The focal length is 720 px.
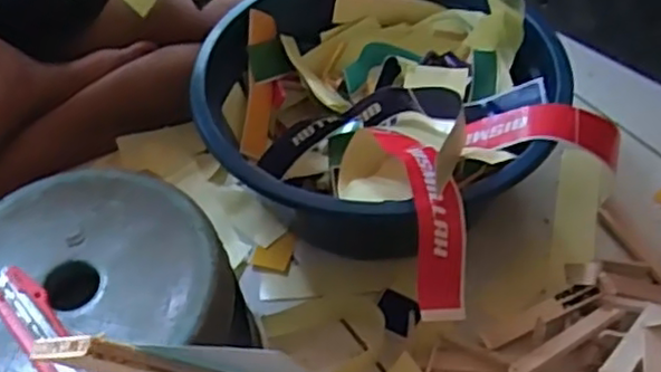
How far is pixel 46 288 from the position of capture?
53.2cm

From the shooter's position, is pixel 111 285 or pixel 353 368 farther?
pixel 353 368

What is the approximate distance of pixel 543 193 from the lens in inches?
29.99

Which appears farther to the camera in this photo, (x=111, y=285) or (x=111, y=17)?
(x=111, y=17)

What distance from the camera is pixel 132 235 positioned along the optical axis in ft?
1.845

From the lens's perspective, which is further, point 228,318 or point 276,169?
point 276,169

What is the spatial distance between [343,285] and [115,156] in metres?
0.297

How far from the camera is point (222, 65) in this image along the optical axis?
734 mm

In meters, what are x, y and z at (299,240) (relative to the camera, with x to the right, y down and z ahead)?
(-0.031, 0.056, 0.738)

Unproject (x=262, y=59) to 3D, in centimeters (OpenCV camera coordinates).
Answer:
(-7.2, -13.5, 77.1)

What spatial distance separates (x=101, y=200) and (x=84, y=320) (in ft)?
0.355

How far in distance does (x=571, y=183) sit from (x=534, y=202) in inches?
1.82

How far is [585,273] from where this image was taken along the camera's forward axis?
2.061 ft

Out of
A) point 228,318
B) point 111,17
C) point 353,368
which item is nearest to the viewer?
point 228,318

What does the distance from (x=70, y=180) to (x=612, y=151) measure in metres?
0.490

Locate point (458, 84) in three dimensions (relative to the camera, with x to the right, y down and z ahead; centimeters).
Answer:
(12.2, -9.7, 69.4)

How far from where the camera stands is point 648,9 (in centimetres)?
80.9

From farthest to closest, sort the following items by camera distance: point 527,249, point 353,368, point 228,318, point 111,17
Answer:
point 111,17 → point 527,249 → point 353,368 → point 228,318

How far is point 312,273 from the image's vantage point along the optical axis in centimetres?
71.9

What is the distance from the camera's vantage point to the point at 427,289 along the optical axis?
1.888 feet

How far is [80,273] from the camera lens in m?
0.548

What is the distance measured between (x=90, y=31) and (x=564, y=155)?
0.547m

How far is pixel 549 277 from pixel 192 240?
1.154ft
